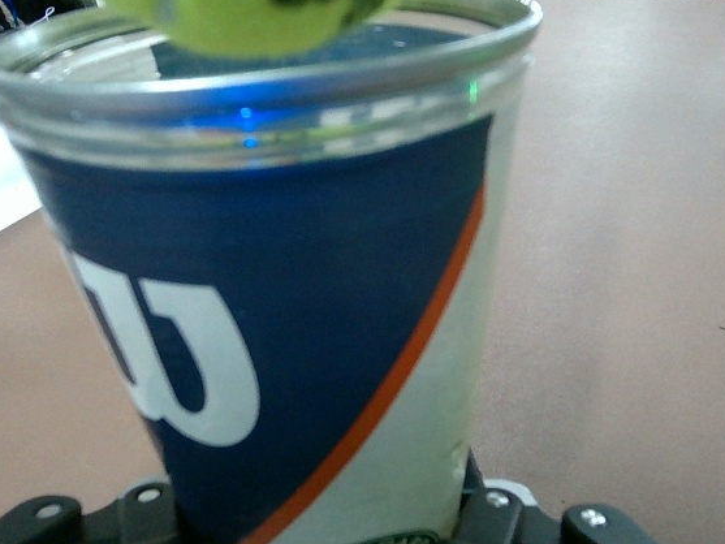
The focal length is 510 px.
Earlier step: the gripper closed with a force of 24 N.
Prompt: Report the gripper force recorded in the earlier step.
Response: 24 N

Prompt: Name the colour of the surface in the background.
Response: Brownish-pink

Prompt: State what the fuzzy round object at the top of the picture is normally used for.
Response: Playing tennis

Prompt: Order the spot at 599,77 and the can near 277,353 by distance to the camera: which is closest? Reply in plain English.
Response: From the camera's viewpoint, the closer of the spot at 599,77 and the can near 277,353 is the can near 277,353.

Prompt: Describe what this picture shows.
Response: A clear container with a dark blue, white and orange design stands over a brownish surface between black gripper parts, with a fuzzy yellow-green ball at its open top.

